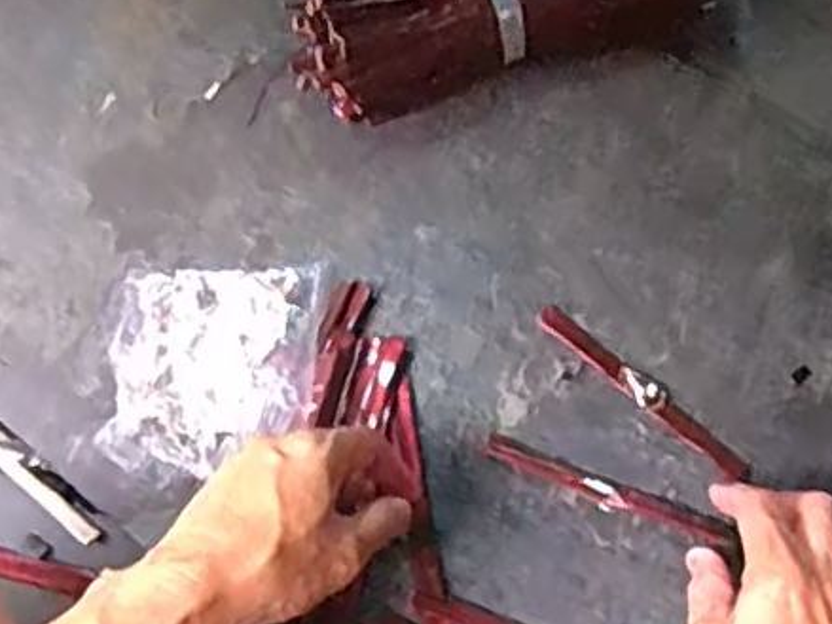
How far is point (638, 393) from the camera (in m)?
0.60
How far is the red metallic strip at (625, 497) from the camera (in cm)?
58.4
